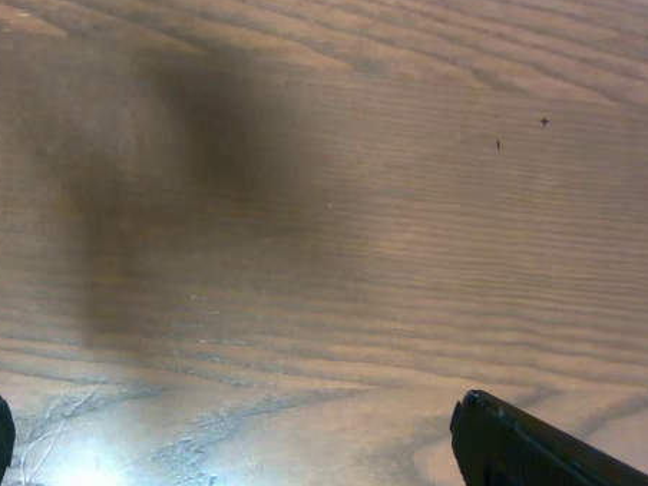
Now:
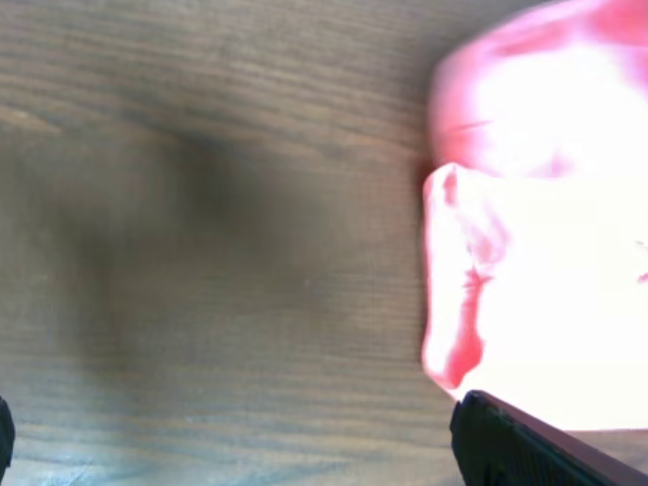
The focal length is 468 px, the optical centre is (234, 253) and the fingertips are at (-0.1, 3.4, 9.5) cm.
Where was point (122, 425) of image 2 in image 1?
[135, 345]
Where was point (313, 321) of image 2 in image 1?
[336, 246]
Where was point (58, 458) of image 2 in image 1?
[70, 376]
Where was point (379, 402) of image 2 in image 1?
[401, 330]
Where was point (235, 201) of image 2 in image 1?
[255, 116]
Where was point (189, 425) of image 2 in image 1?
[205, 347]
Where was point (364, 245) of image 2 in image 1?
[392, 167]
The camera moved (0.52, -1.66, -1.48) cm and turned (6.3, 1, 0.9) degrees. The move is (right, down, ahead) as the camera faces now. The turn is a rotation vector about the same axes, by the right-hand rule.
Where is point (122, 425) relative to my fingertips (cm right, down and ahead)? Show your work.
In image 1: (135, 345)
Lens distortion: small
Without the rotation = (135, 345) rotated by (-6.3, -1, -0.9) degrees = (125, 402)
Parallax in y = 402 − 425 = -23 px
Pixels from centre = 402 − 253 = 149 px
Depth = (focal length × move down − pixels from centre × move ahead) / parallax = (468 × (-1.66) − 149 × (-1.48)) / (-23) = (-776.88 − (-220.52)) / (-23) = -556.36 / (-23) = 24.2 cm
Right of the camera = (x − centre x) × depth / focal length = (122 − 234) × 24.2 / 468 = -5.8 cm
Down from the camera = (y − centre y) × depth / focal length = (425 − 253) × 24.2 / 468 = 8.9 cm
Offset = (right, down, depth) − fingertips = (-5.8, 8.9, 24.2) − (-0.1, 3.4, 9.5) = (-5.7, 5.5, 14.7) cm
Would closing now pinch that exact spot? no
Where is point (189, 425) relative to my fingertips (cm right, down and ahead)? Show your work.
In image 1: (205, 347)
Lens distortion: small
Without the rotation = (205, 347) rotated by (-6.3, -1, -0.9) degrees = (198, 403)
Parallax in y = 403 − 425 = -22 px
Pixels from centre = 403 − 253 = 150 px
Depth = (focal length × move down − pixels from centre × move ahead) / parallax = (468 × (-1.66) − 150 × (-1.48)) / (-22) = (-776.88 − (-222)) / (-22) = -554.88 / (-22) = 25.2 cm
Right of the camera = (x − centre x) × depth / focal length = (189 − 234) × 25.2 / 468 = -2.4 cm
Down from the camera = (y − centre y) × depth / focal length = (425 − 253) × 25.2 / 468 = 9.3 cm
Offset = (right, down, depth) − fingertips = (-2.4, 9.3, 25.2) − (-0.1, 3.4, 9.5) = (-2.3, 5.9, 15.7) cm
Would closing now pinch that exact spot? no
